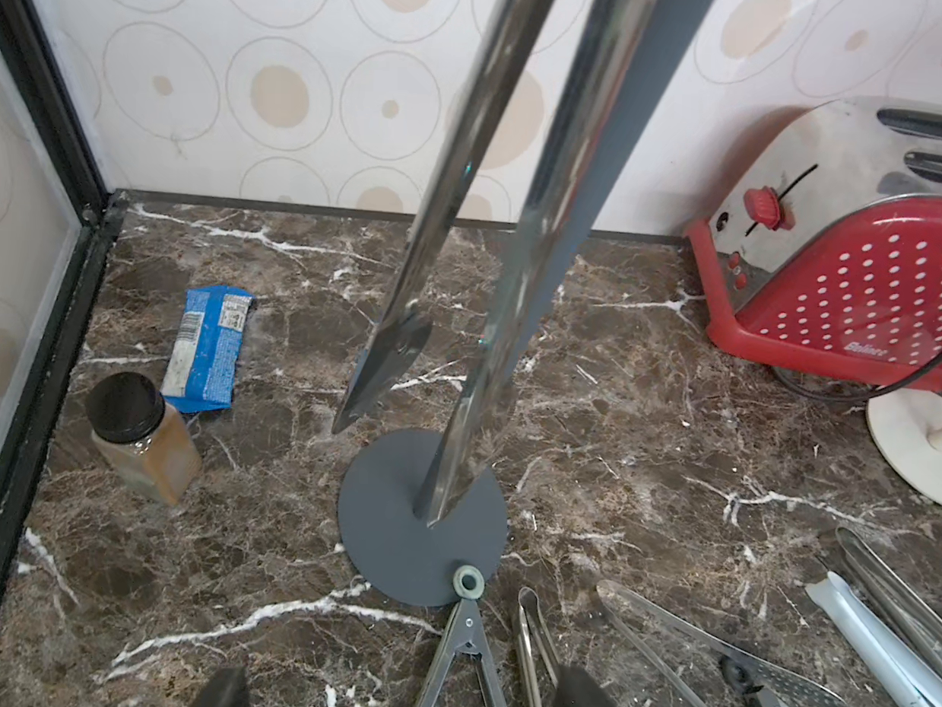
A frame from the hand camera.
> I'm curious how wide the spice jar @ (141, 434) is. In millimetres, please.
About 53mm.
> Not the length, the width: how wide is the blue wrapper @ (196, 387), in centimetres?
Maybe 5.5cm.
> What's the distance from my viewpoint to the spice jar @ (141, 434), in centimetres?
Maybe 31.5cm.
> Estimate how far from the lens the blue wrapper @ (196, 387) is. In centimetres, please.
Depth: 43.2cm.
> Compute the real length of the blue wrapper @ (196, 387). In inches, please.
4.8in or so.
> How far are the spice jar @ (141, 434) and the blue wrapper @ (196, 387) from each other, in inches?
Just about 4.8in.
